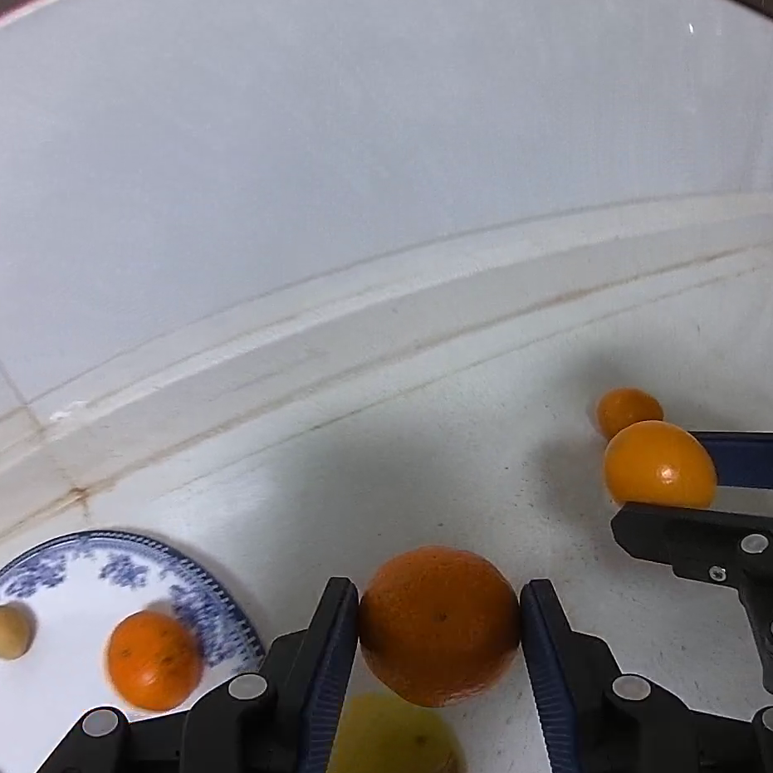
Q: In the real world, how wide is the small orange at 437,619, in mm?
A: I'd put it at 38mm.
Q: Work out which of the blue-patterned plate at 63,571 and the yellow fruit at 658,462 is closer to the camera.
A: The yellow fruit is nearer.
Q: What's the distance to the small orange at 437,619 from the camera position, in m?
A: 0.110m from the camera.
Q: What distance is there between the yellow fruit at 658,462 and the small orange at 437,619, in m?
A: approx 0.083m
